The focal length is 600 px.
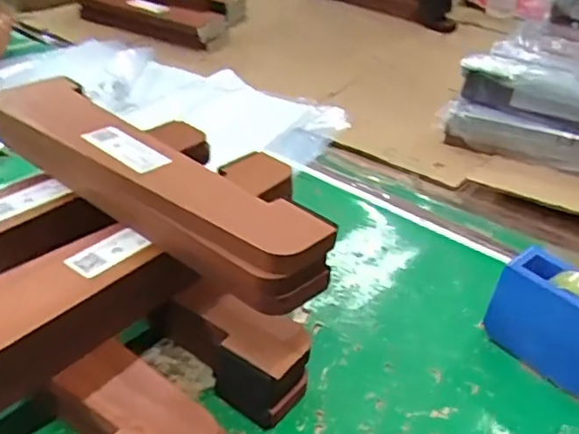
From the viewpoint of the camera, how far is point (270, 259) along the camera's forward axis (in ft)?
1.21

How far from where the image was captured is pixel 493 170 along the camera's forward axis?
719 millimetres

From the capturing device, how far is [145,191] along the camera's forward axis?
427mm

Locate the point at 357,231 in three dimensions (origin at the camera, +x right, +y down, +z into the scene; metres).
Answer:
(0.071, 0.015, 0.621)

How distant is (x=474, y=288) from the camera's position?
54.4 cm

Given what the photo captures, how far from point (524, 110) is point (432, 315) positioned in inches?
13.73

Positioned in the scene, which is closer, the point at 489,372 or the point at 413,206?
the point at 489,372

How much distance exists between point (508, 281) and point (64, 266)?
1.101 feet

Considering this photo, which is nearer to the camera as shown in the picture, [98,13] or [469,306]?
[469,306]

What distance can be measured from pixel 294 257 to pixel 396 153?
16.74 inches

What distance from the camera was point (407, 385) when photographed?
1.495 ft

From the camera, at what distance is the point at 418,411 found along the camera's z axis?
437 millimetres

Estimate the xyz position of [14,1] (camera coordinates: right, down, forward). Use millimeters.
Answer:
(-602, -473, 1337)

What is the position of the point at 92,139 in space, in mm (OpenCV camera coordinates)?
(-154, -60, 474)

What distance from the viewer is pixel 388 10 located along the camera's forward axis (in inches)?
48.65

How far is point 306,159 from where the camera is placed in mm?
747

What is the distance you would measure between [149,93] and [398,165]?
0.41 meters

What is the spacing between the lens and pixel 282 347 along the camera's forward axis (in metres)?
0.43

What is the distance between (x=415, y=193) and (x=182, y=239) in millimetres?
348

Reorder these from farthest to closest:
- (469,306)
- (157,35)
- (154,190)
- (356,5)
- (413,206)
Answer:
1. (356,5)
2. (157,35)
3. (413,206)
4. (469,306)
5. (154,190)

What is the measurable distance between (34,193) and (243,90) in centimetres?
43.1

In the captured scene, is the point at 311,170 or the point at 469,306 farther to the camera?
the point at 311,170

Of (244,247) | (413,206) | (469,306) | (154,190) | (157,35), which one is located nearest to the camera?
(244,247)
